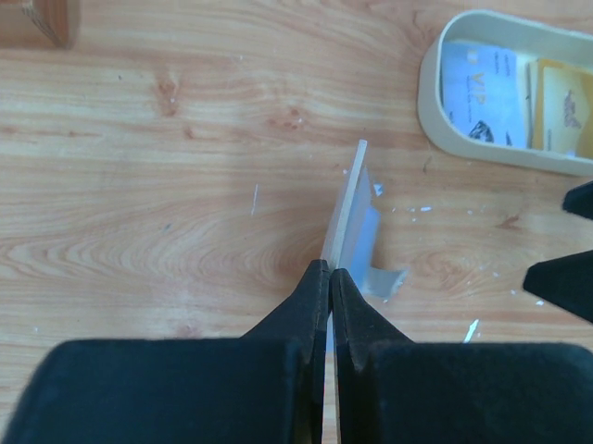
The oval cream tray near (431,111) sits 28 centimeters from the camera.
In this image, the depth of the surface at (183,99) is roughly 30 centimeters.
From the viewpoint, the surface at (366,27) is farther than the surface at (497,395) by approximately 29 centimeters.
distance from the oval cream tray near (431,111) to the whitish credit card near (485,92) is roughly 6 centimeters
From where the picture was taken, the whitish credit card near (485,92) is about 31 centimeters away.
distance from the surface at (409,70) to the surface at (497,395) is roughly 33 centimeters
The surface at (6,265) sits 28 centimeters from the camera.
The distance between the camera and the surface at (409,70) comes out to 32 centimeters.
